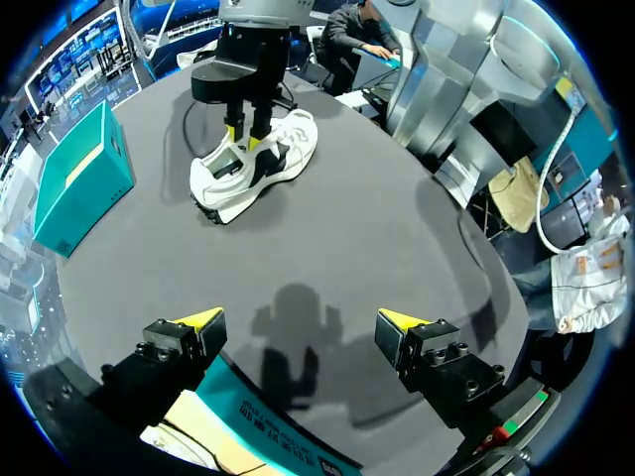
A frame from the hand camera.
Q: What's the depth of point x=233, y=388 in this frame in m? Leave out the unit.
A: 0.244
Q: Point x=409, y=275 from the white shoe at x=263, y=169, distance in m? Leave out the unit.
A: 0.321
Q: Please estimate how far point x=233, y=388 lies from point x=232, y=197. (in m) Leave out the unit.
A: 0.302
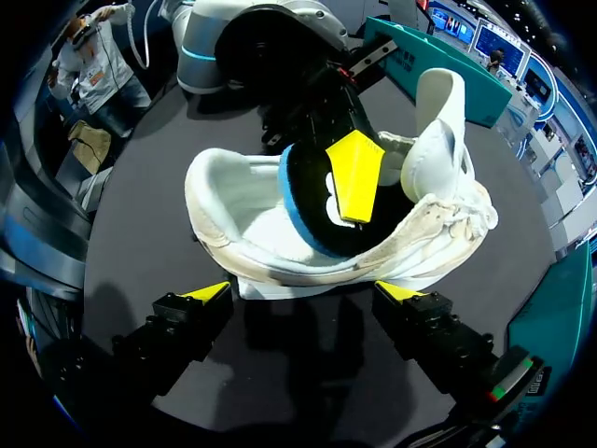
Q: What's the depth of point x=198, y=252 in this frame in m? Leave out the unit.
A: 0.179
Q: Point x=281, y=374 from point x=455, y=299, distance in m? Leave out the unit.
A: 0.194
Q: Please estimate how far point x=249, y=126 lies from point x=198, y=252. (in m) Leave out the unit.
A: 0.189
